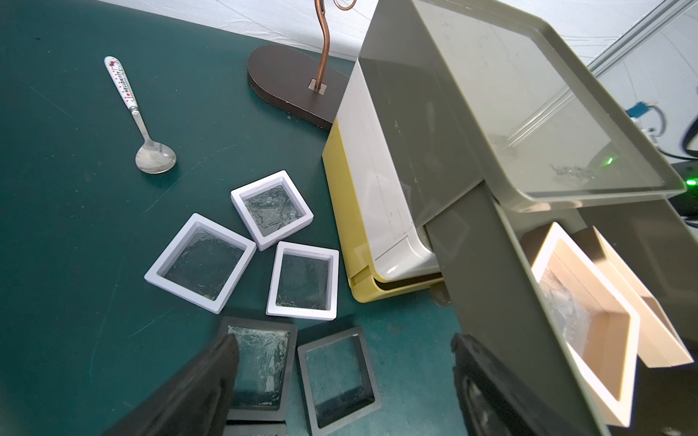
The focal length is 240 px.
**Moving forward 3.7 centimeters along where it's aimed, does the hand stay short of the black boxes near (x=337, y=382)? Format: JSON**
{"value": true}

